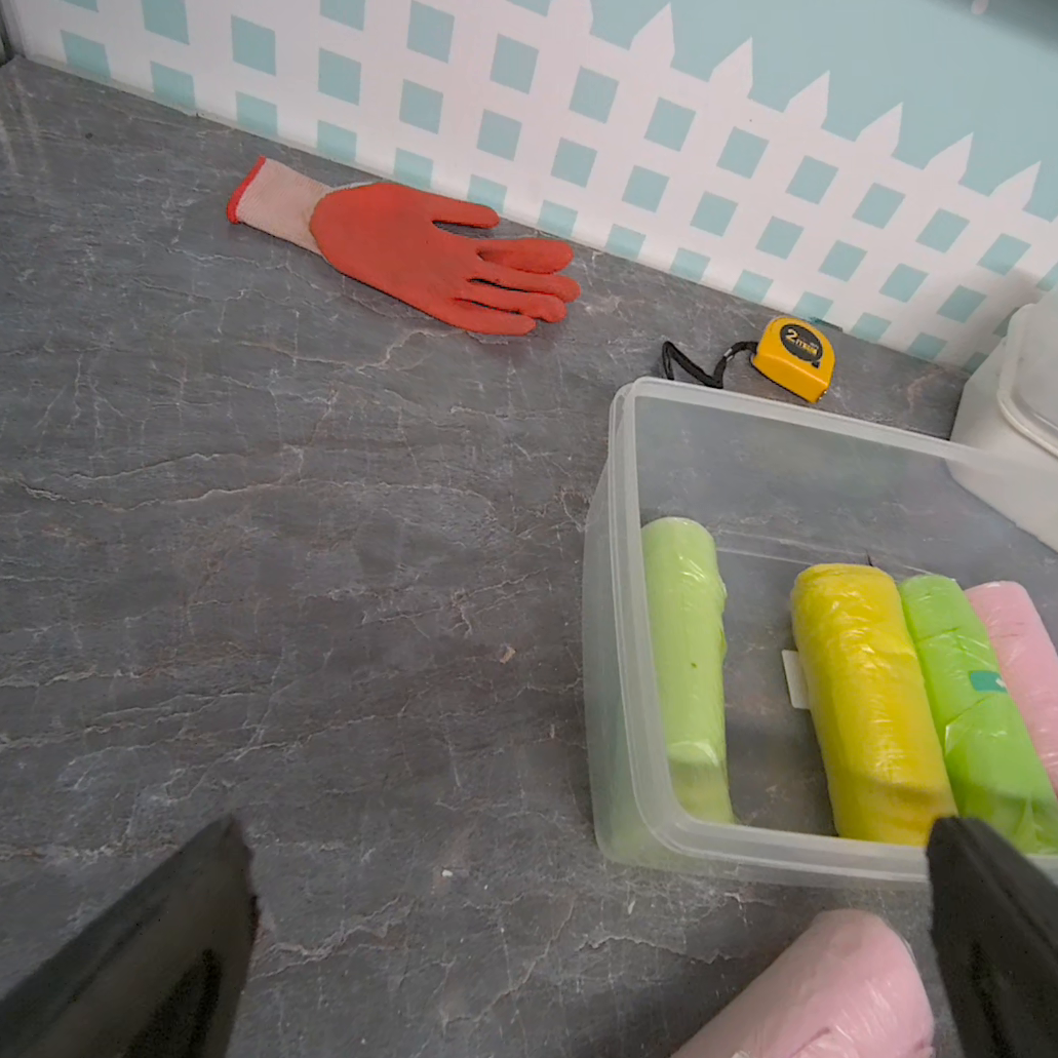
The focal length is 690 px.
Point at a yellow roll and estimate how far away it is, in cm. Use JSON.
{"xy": [850, 625], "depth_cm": 33.9}
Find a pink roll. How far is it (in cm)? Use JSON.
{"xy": [829, 1030], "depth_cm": 23.8}
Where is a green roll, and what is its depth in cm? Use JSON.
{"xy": [1000, 783], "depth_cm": 31.7}
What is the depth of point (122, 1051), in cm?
7.7
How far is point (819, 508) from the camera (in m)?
0.415
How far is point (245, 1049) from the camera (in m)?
0.225
